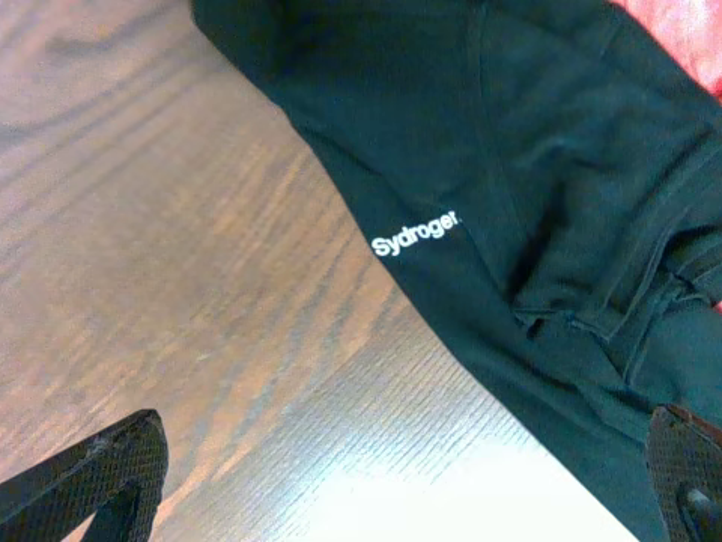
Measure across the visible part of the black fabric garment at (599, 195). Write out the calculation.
Real size ≈ 22.2 cm
Edges: (450, 347), (703, 91)
Size in the image = √((703 - 450)² + (347 - 91)²) = 360 px
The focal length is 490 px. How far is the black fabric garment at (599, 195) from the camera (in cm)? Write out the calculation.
Depth = focal length · real size / size in the image = 490 · 22.2 / 360 = 30.2 cm
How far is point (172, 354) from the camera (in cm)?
31.6
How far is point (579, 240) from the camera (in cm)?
29.6
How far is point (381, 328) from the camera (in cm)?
31.9
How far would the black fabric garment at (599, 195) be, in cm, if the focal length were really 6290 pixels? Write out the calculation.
Depth = focal length · real size / size in the image = 6290 · 22.2 / 360 = 387.9 cm
